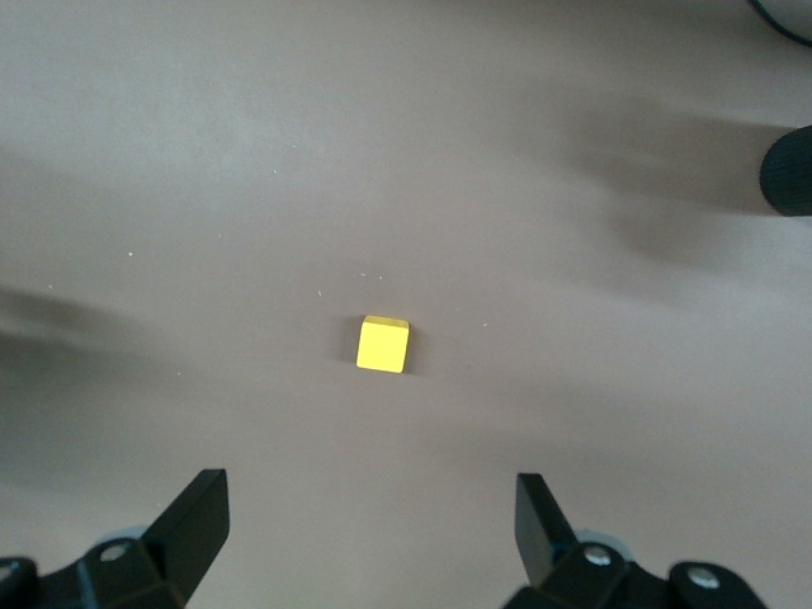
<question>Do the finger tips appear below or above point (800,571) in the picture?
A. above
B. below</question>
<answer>A</answer>
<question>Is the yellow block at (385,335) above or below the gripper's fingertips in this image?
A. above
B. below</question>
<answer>A</answer>
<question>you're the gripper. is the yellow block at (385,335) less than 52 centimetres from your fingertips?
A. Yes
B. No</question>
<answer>A</answer>
